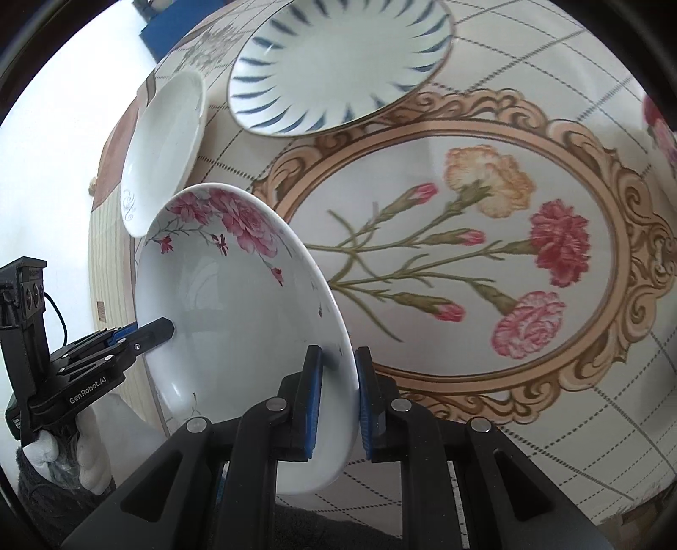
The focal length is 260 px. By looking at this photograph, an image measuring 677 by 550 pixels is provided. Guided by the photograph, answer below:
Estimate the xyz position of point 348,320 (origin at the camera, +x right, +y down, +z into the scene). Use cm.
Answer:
(0.8, 2.1, 16.2)

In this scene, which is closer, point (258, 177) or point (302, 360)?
point (302, 360)

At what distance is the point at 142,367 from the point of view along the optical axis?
311 millimetres

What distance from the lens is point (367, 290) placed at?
15.5 cm

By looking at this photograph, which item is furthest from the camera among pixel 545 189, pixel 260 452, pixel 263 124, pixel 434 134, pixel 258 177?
pixel 258 177

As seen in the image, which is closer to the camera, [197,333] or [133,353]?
[133,353]

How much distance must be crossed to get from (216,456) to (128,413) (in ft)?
1.974

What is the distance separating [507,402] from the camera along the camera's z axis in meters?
0.123

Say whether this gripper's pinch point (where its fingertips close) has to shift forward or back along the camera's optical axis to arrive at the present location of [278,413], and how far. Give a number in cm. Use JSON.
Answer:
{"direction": "back", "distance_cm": 5.5}

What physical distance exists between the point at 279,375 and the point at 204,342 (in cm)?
7.6

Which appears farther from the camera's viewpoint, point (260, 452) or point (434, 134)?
point (434, 134)

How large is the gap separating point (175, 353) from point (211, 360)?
0.043 meters

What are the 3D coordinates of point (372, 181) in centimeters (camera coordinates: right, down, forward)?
(2.2, -6.4, 14.7)

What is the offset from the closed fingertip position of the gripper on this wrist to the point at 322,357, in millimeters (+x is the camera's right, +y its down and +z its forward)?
(-8, -4, -12)

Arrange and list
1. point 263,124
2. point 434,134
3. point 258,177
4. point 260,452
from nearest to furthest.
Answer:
point 260,452
point 434,134
point 263,124
point 258,177

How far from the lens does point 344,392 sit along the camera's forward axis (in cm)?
10.5

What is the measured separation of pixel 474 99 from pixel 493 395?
7.17 inches

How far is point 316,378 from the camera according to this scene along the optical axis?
9.8cm

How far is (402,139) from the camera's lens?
136 millimetres

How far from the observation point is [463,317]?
13.2 cm

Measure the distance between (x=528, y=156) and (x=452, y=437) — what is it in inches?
5.85

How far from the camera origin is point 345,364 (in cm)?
10.3

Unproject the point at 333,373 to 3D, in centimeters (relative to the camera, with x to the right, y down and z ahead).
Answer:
(-0.1, 3.9, 11.4)

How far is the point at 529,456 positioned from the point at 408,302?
14.8 centimetres

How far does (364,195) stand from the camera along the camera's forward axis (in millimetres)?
149

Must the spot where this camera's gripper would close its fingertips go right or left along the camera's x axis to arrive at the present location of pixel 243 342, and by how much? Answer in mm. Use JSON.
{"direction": "left", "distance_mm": 63}

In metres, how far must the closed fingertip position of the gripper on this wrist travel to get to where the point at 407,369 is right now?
0.048
